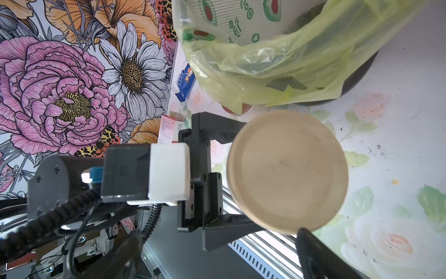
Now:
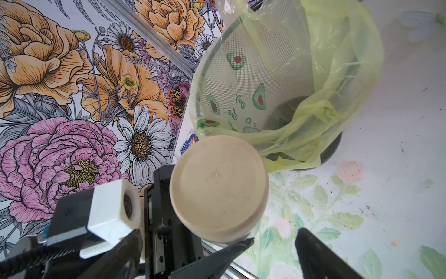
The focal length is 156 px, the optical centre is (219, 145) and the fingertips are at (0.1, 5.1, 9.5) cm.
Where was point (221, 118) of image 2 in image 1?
[218, 30]
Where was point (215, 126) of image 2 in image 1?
[208, 40]
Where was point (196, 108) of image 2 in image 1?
[181, 12]
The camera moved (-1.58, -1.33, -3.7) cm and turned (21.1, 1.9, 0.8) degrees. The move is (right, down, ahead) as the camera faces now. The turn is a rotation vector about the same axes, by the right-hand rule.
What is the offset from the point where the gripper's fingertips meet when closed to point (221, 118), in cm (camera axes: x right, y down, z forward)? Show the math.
Same point in image 1: (218, 30)
Lens distortion: small, but non-square pixels can throw off triangulation
Depth by eye ~ 31.1 cm
Right of the camera ~ 0.5 cm
Down from the camera ~ -5.1 cm
From the fingertips = (right, down, depth) - fingertips = (0.5, -5.1, 31.1) - (0.1, 5.1, 9.5) = (0.4, -10.2, 21.6) cm
If I closed now, would that point be between the fingertips? no
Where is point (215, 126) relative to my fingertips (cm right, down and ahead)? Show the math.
Same point in image 1: (208, 40)
Lens distortion: small, but non-square pixels can throw off triangulation
Depth by eye ~ 26.8 cm
Right of the camera ~ -0.7 cm
Down from the camera ~ -3.1 cm
From the fingertips = (right, down, depth) - fingertips = (-0.7, -3.1, 26.8) - (0.1, 5.1, 9.5) = (-0.8, -8.2, 17.3) cm
If I closed now, would that point be between the fingertips? no
